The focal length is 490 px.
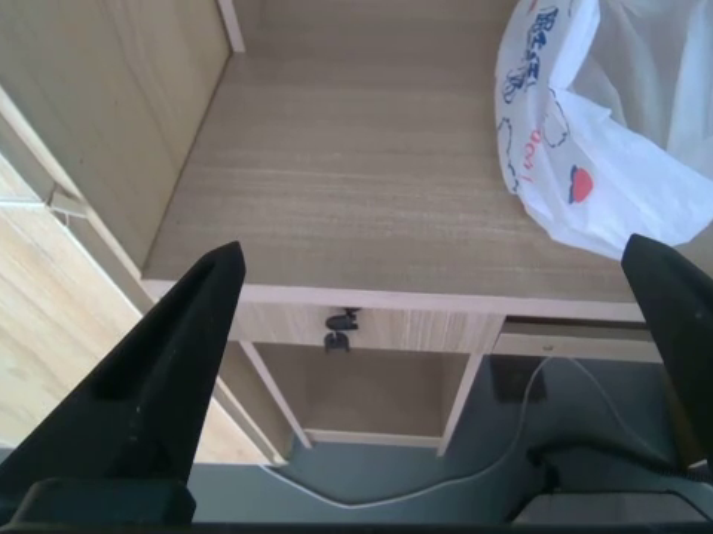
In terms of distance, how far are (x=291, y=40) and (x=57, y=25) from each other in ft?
1.124

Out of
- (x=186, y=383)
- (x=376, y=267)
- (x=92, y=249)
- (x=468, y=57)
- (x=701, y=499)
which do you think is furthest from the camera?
(x=701, y=499)

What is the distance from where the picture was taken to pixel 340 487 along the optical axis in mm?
971

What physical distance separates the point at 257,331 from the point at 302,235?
128mm

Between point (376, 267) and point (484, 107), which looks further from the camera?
point (484, 107)

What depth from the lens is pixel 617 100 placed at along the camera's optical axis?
396 mm

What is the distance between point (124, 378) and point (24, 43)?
28.5 cm

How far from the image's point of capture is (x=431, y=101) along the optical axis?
538 millimetres

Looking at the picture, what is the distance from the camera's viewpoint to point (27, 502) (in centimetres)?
6.6

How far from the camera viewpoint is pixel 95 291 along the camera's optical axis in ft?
1.341

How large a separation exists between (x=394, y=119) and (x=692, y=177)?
0.973 feet

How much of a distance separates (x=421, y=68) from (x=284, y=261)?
30.5 centimetres

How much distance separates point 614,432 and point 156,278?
978 millimetres

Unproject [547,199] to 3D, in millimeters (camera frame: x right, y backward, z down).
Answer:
(156, -391, -55)

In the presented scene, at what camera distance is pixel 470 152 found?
49.1cm

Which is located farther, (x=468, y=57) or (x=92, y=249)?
(x=468, y=57)

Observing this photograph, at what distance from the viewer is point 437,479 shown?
96.6 centimetres

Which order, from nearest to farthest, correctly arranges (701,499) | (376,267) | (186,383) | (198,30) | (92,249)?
(186,383)
(92,249)
(376,267)
(198,30)
(701,499)

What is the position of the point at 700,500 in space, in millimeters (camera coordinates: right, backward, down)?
(681, -918, 463)

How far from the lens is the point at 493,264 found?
0.411 metres

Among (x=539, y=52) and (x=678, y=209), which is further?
(x=539, y=52)

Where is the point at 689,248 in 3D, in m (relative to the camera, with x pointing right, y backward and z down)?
(0.295, -0.415, -0.016)

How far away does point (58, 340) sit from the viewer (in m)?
0.496
